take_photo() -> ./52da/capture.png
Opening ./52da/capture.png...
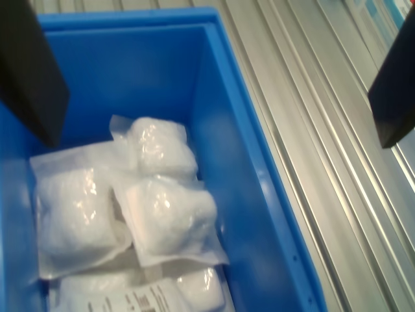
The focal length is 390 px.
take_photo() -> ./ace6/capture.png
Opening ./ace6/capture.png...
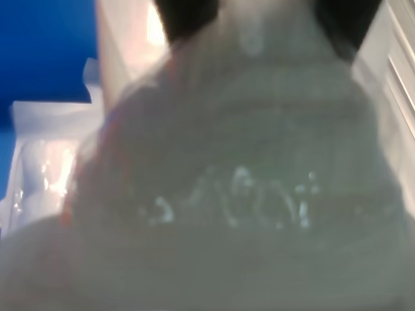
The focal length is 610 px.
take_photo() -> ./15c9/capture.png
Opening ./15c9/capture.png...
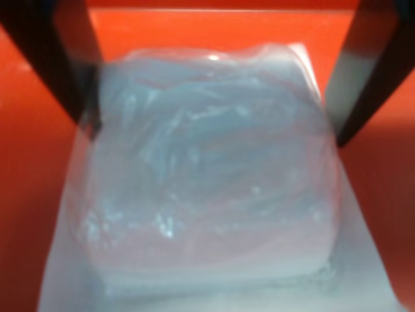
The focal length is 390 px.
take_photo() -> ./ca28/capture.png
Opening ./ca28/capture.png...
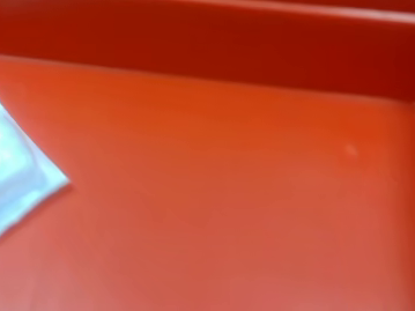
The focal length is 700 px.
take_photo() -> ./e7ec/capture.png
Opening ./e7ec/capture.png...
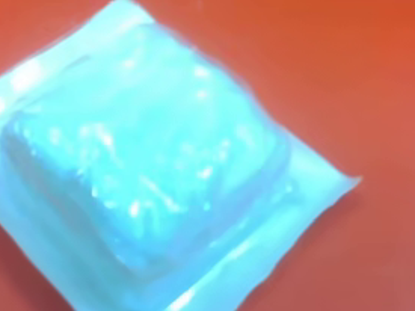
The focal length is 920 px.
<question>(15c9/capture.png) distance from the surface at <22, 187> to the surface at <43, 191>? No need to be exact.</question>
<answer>7 mm</answer>
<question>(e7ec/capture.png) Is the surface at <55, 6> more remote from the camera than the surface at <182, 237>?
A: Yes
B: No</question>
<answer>A</answer>
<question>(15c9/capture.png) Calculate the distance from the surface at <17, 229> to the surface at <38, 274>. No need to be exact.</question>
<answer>18 mm</answer>
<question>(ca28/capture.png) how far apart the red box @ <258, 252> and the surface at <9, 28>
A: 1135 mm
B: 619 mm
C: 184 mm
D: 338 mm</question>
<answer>C</answer>
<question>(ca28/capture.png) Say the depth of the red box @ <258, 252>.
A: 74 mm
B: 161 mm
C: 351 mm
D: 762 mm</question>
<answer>C</answer>
